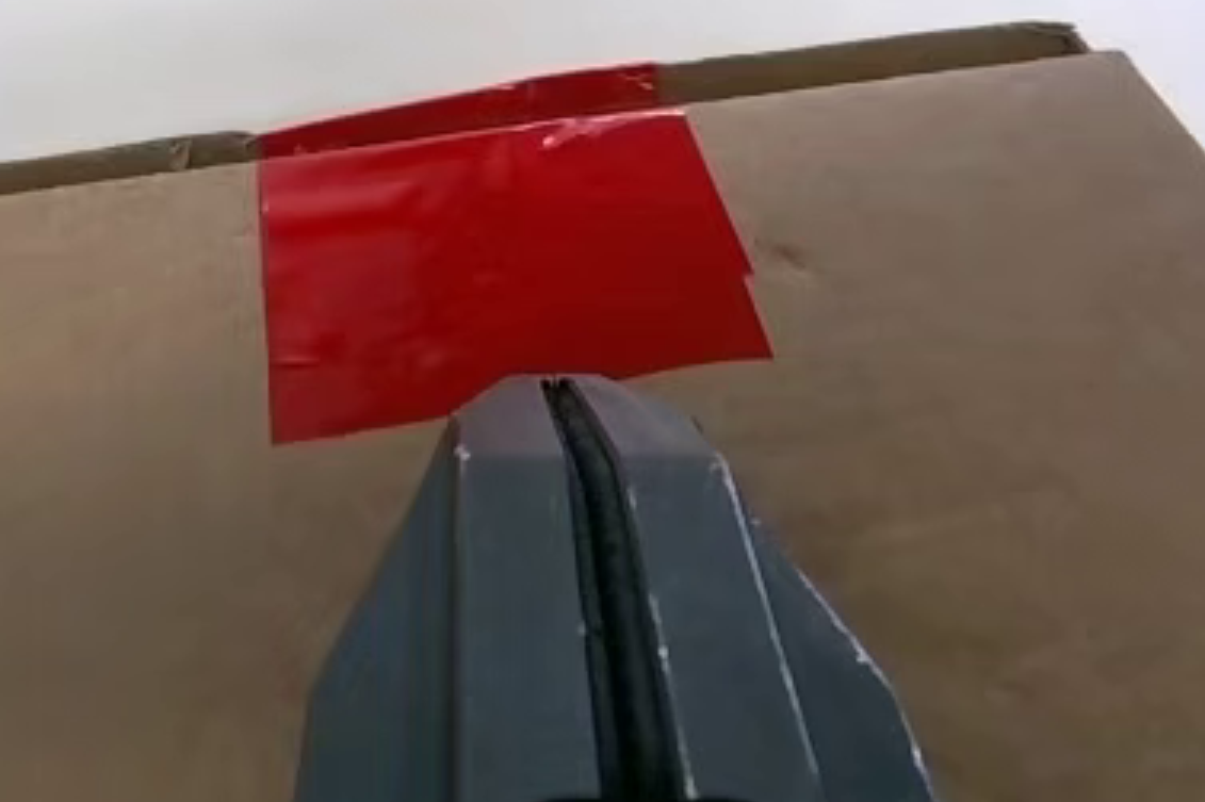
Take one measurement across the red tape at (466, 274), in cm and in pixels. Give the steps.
Physical size: about 4.3 cm
Endpoints: (268, 302), (736, 238)
Size in the image = sqrt((736 - 268)^2 + (302 - 238)^2) = 472 px
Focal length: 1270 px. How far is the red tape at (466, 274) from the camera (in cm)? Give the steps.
Distance = focal length * physical size / size in the image = 1270 * 4.3 / 472 = 11.6 cm
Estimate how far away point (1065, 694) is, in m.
0.09
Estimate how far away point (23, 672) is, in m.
0.10
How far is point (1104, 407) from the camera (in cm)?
10.7
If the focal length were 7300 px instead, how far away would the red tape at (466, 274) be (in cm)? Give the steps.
Distance = focal length * physical size / size in the image = 7300 * 4.3 / 472 = 66.5 cm
